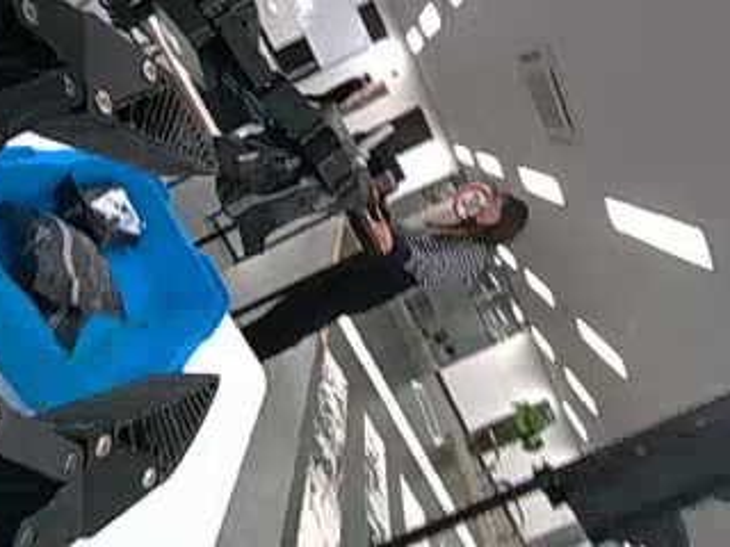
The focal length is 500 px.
nearer of the spot at pixel 425,509 and the spot at pixel 288,336 - the spot at pixel 288,336
leafy plant (x, y) - 528,422
depth at the spot at pixel 724,320 - 10.4 feet
